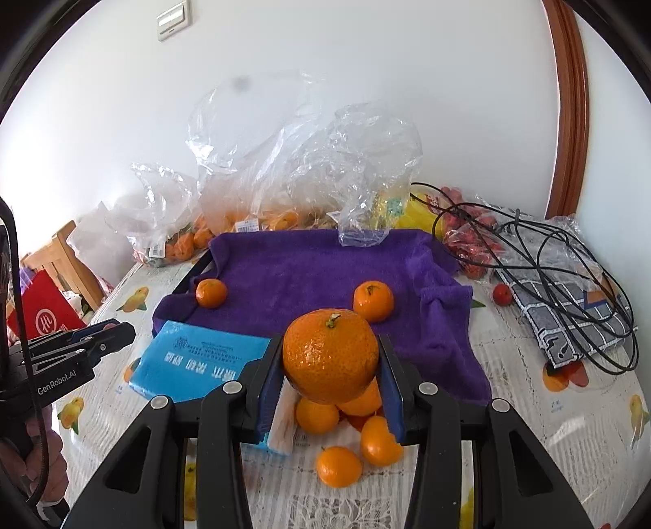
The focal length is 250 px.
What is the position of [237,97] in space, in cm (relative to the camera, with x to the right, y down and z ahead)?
(-12.2, -23.9, 25.5)

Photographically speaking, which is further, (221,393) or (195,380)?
(195,380)

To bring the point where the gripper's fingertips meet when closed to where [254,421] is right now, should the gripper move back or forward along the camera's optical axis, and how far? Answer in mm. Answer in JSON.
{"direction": "back", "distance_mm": 64}

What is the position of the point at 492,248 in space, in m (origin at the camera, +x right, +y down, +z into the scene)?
(0.218, -0.037, 0.285)

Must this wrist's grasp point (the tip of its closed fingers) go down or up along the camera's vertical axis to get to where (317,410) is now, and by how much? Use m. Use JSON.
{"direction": "down", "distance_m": 0.065}

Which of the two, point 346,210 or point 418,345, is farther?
point 346,210

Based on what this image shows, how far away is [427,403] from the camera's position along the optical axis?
0.068 meters

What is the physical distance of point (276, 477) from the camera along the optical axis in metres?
0.150

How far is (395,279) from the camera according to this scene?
12.35 inches

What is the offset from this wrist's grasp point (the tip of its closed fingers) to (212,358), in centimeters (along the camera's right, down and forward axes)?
(-9.5, 2.9, 4.8)

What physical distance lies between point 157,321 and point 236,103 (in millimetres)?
297

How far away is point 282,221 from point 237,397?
1.136 ft

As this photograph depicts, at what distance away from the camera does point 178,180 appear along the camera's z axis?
295 mm

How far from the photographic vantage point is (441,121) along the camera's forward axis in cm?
35.4

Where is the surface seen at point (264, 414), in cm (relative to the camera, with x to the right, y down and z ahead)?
(-2.1, 4.5, 7.1)

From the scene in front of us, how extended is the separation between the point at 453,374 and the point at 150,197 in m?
0.460

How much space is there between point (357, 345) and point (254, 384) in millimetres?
43

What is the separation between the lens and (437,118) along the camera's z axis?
13.84 inches

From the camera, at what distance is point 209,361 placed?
0.175 m

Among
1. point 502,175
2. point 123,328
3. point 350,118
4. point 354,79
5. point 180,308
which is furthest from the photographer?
point 502,175

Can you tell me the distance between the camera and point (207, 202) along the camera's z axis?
0.326 meters

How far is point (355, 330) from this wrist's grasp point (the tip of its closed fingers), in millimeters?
33

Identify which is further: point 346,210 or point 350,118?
point 346,210

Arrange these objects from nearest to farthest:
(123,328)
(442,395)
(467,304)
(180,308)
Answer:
(442,395), (123,328), (467,304), (180,308)

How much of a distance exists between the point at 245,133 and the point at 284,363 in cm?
30.2

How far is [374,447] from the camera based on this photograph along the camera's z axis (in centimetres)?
14.4

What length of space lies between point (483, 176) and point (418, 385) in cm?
48.7
